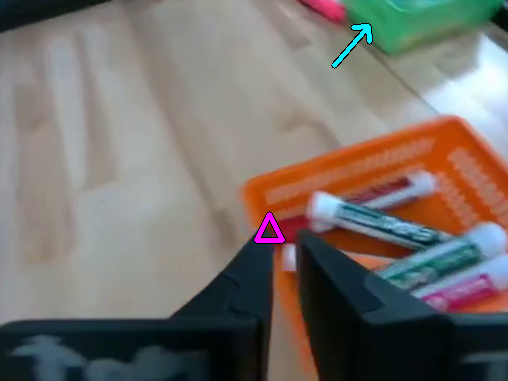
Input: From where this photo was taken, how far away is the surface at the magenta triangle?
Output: I'd estimate 9.1 inches.
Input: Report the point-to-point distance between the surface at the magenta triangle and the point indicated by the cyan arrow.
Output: It's about 9.7 inches.
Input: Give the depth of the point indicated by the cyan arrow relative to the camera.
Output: That's 13.5 inches.
